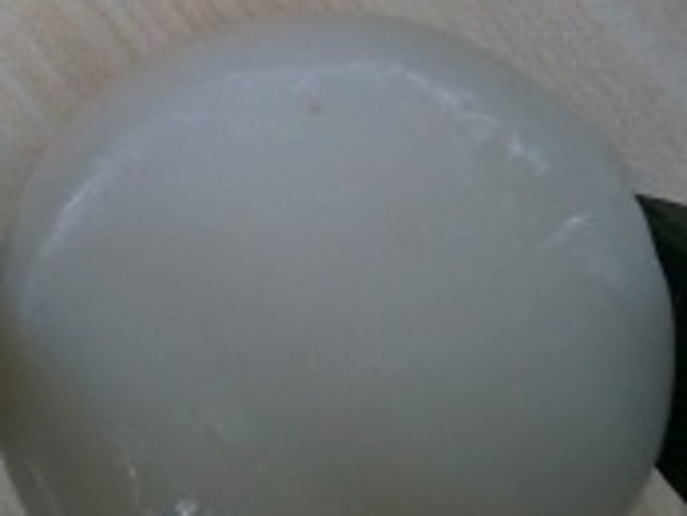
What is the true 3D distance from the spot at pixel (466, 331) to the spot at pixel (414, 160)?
1.5 cm
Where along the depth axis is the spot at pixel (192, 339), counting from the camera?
7.2 cm
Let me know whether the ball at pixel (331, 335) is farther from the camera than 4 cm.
yes
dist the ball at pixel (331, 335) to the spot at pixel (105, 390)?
2.0 cm
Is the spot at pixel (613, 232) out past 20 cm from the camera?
no
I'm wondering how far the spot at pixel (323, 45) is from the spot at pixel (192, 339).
2.7 cm
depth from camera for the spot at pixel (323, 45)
7.3 cm
